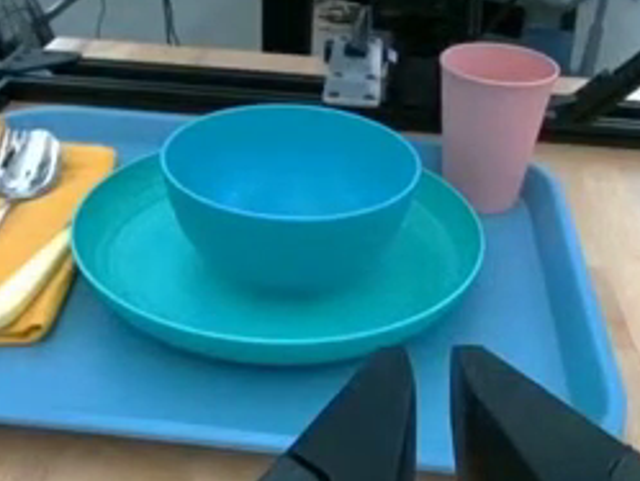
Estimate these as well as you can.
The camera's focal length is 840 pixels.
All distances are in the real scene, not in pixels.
(1) Between the spot at 106,330 and the spot at 332,361, how far is it? Tell me briefly.
Solution: approx 12.7 centimetres
(2) the depth at the spot at 106,330? Tell me briefly.
Solution: Close to 46.6 centimetres.
(3) Distance from the spot at 242,250 to the spot at 268,479? Tell me briefly.
Solution: Best guess: 37.5 centimetres.
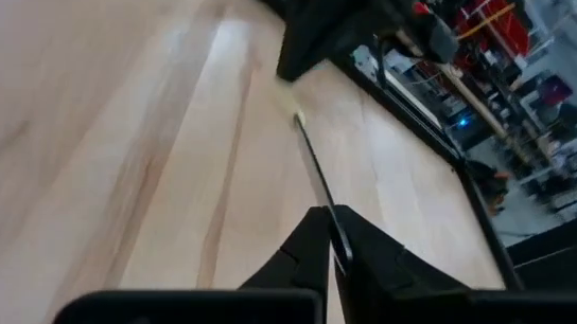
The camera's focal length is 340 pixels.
(4) Between the spot at 492,270 and the spot at 50,259, how far is it? Tell me briefly.
Solution: approx 59.8 centimetres
(5) the depth at the spot at 79,269? Tell me briefly.
Solution: Close to 15.5 centimetres.
(6) Distance from the spot at 295,110 to the spot at 79,269? Tell me briefly.
Solution: Best guess: 26.7 centimetres.
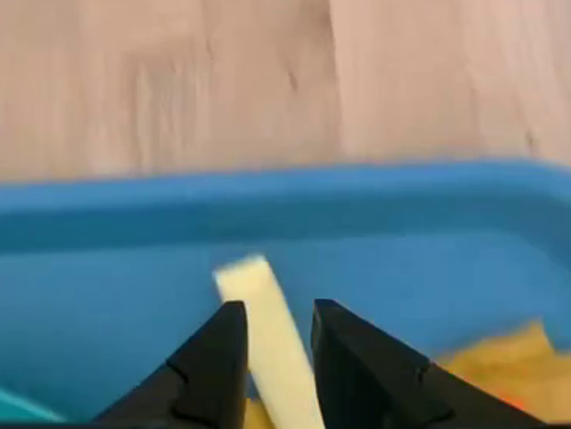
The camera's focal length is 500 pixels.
(7) Between the spot at 147,233 and the spot at 542,160, how far is it? Tell me briefly.
Solution: approx 13.8 centimetres
(8) the depth at the spot at 542,160? Tell me briefly.
Solution: Close to 18.4 centimetres.
(9) Distance from the spot at 497,401 to the spot at 25,126? Tell me briefly.
Solution: Best guess: 17.1 centimetres.
